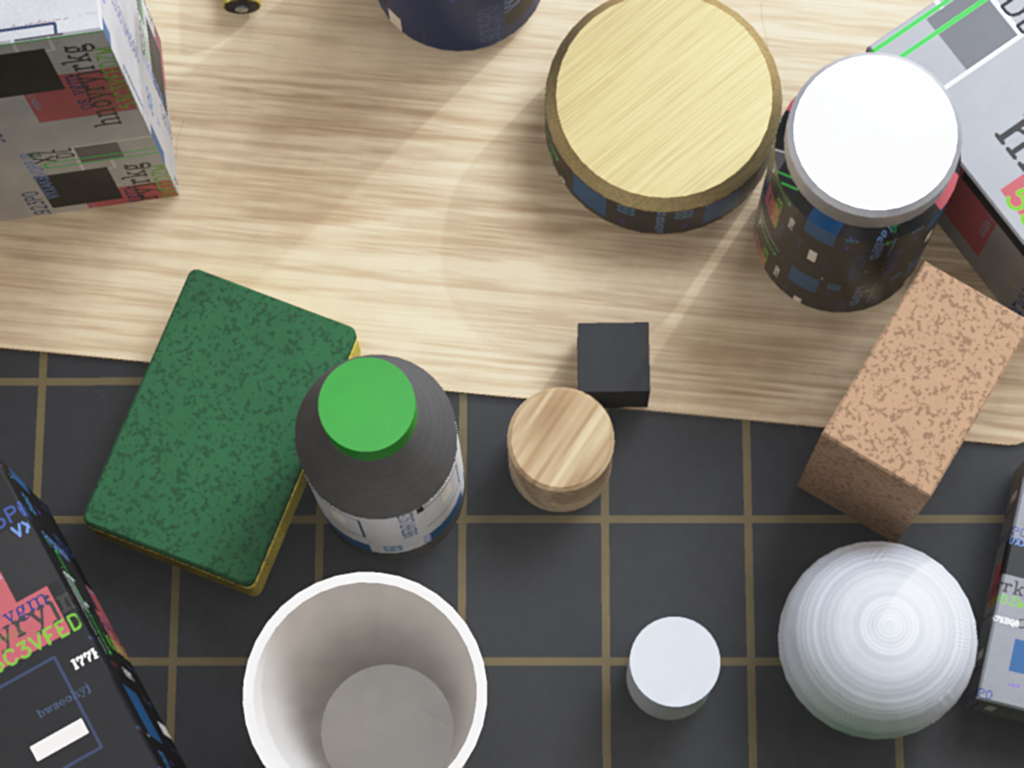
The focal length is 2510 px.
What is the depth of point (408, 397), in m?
0.775
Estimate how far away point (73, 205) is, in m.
0.918
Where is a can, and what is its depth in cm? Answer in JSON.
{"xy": [662, 112], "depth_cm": 89.4}
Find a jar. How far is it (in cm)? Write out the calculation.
Position in the image: (857, 181)
Edge pixels: (771, 153), (942, 210)
Span in the image = √((942 − 771)² + (210 − 153)²) = 180 px
Real span ≈ 5.9 cm
Distance from the camera = focal length × real span ÷ span in the image = 2510 × 5.9 ÷ 180 = 82.3 cm
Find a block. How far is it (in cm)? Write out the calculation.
Position in the image: (614, 363)
Edge pixels: (613, 323), (613, 407)
Span in the image = 407 − 323 = 84 px
Real span ≈ 3.1 cm
Distance from the camera = focal length × real span ÷ span in the image = 2510 × 3.1 ÷ 84 = 92.6 cm
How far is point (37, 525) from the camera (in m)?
0.824
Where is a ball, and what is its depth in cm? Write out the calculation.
Position in the image: (877, 640)
Edge pixels: (807, 569), (947, 710)
Span in the image = √((947 − 807)² + (710 − 569)²) = 199 px
Real span ≈ 6.5 cm
Distance from the camera = focal length × real span ÷ span in the image = 2510 × 6.5 ÷ 199 = 82.0 cm
